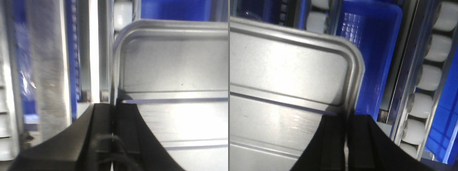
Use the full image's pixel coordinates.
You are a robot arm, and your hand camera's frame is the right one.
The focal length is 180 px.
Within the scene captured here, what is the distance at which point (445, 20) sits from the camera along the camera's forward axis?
0.207m

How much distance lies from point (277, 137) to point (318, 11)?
156mm

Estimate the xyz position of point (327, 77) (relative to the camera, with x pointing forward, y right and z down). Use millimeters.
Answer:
(118, -11, -1)

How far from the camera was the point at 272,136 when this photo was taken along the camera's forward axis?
137 millimetres

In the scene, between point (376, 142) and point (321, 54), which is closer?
point (376, 142)

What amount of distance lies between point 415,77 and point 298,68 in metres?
0.159

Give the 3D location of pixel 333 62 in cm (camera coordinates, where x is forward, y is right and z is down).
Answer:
(11.4, -0.7, -1.1)

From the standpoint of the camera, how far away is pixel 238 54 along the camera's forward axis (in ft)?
0.394

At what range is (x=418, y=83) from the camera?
215 mm

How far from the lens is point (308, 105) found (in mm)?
125

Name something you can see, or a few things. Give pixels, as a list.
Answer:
- blue bin (372, 39)

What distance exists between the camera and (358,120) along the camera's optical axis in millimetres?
103

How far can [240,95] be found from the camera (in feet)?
0.427

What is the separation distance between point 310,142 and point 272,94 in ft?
0.193

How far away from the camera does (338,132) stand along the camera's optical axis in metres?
0.092

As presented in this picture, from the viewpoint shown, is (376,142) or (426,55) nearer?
(376,142)

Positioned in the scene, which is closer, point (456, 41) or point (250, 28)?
point (250, 28)

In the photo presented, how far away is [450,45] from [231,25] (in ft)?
0.717
